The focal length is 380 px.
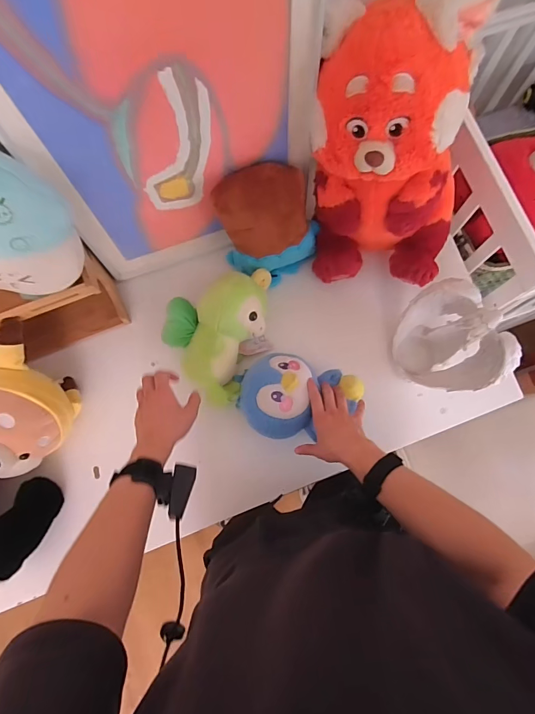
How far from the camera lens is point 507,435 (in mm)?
1054

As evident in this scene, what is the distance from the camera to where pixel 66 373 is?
0.74 meters

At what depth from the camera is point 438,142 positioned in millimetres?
531

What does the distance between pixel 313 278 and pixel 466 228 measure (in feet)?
1.14

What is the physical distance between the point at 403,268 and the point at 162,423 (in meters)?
0.51

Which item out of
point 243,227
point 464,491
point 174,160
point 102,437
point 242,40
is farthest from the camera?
point 464,491

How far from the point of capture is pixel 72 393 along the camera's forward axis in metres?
0.72

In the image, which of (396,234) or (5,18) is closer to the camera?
(5,18)

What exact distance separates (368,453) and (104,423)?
54.1 centimetres

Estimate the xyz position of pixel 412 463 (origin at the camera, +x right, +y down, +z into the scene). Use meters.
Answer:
(0.412, 0.307, 1.037)

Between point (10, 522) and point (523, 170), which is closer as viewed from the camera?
point (10, 522)

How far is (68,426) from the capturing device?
677 mm

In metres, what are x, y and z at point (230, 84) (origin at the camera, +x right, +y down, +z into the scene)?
(-0.046, -0.342, 0.516)

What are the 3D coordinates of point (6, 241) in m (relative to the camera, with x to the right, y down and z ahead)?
(-0.320, -0.139, 0.492)

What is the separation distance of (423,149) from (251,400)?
441 millimetres

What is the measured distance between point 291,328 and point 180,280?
253 millimetres

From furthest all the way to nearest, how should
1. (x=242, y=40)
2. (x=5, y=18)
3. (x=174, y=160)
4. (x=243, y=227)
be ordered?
1. (x=243, y=227)
2. (x=174, y=160)
3. (x=242, y=40)
4. (x=5, y=18)

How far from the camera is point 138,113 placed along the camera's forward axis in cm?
50.4

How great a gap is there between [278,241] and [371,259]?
204 mm

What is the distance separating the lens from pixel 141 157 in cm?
56.1

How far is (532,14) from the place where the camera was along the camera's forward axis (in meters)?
0.93

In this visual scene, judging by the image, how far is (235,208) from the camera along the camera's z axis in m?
0.63

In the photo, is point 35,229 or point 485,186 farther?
point 485,186
